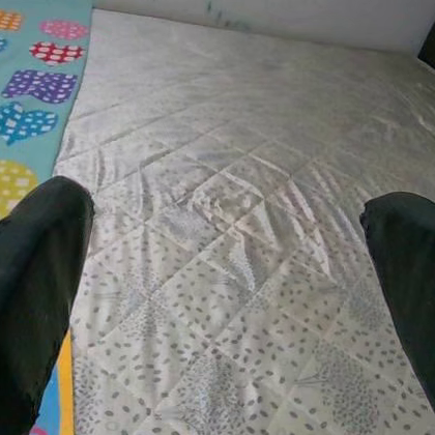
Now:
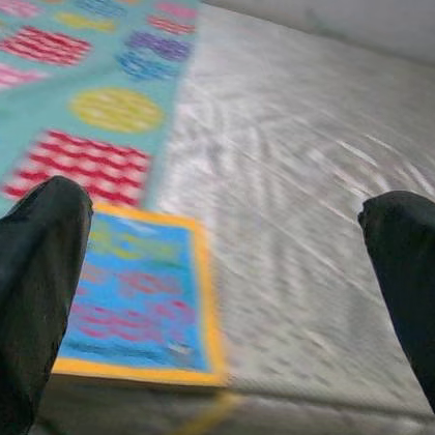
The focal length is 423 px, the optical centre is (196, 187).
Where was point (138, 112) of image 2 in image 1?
[11, 186]
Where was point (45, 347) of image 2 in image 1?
on the gripper
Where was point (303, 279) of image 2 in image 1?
[170, 358]
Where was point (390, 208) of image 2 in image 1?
on the gripper
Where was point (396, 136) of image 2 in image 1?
[284, 149]
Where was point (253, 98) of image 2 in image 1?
[140, 135]
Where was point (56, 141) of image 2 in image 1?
out of view
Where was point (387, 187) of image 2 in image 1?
[267, 220]
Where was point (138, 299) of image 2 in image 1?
out of view
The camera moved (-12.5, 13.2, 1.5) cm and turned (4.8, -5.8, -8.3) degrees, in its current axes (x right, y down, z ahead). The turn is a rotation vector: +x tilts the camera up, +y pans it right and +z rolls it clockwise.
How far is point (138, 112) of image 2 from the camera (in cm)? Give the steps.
In image 1: (11, 186)
Lens distortion: small
With the camera's turn undone = (11, 186) rotated by (-4.8, 5.8, 8.3) degrees = (59, 198)
Shift in y = 198 - 112 = 86 px
Pixels from centre = 198 - 187 = 11 px
Depth = (focal length × move down - pixels from centre × move ahead) / shift = (423 × 13.2 - 11 × 1.5) / 86 = (5583.6 - 16.5) / 86 = 5567.1 / 86 = 64.7 cm
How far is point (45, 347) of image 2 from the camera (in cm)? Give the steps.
In image 1: it moves with the camera, so can't triangulate
Estimated depth ≈ 7.3 cm
